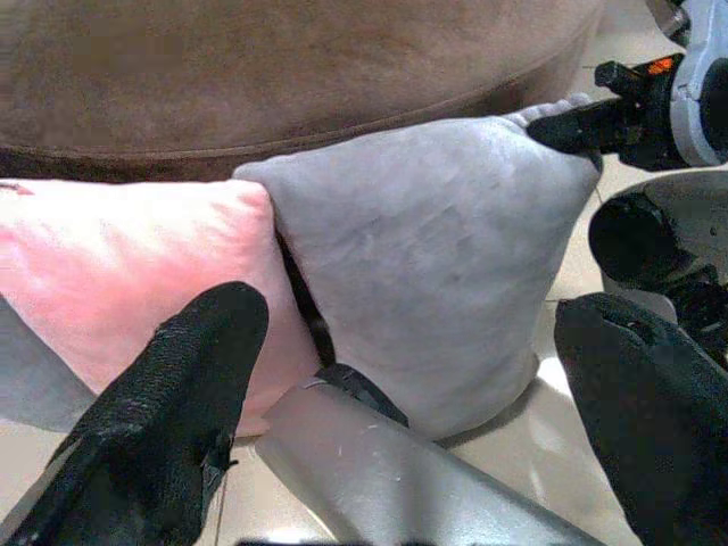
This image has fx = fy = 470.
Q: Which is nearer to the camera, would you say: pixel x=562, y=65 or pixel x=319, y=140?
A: Pixel x=319, y=140 is nearer.
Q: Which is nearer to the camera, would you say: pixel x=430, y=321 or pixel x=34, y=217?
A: Pixel x=34, y=217 is nearer.
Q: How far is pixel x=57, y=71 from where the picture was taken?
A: I'd say 35.1 cm.
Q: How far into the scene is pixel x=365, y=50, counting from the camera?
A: Roughly 34.1 cm.
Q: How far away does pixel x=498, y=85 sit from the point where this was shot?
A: Somewhere near 38.8 cm.
